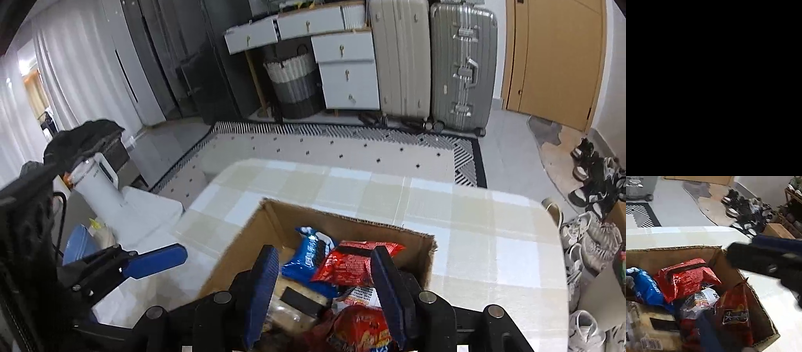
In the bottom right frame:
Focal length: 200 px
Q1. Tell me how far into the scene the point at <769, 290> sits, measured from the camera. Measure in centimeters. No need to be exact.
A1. 45 centimeters

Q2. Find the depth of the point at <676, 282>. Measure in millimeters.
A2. 246 millimeters

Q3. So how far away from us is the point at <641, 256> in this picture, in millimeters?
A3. 244 millimeters

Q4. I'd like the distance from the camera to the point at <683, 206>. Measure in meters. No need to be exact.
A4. 1.66 meters

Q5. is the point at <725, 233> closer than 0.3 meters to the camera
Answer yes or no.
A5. no

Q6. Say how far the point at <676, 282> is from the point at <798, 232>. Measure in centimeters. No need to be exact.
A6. 169 centimeters

